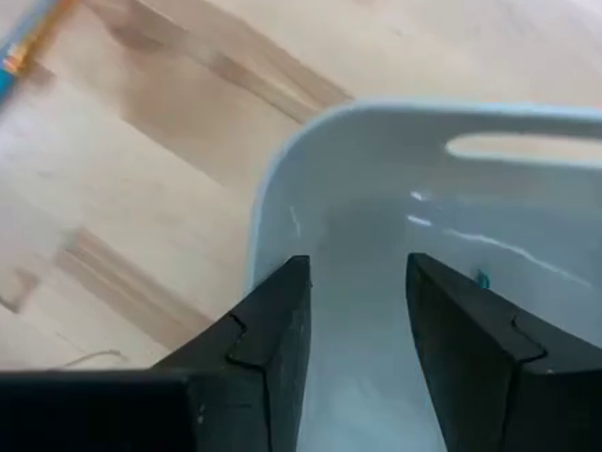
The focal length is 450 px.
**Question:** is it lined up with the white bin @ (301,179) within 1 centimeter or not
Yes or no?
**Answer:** no

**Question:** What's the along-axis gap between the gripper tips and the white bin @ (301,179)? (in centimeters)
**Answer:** 6.3 centimeters forward.

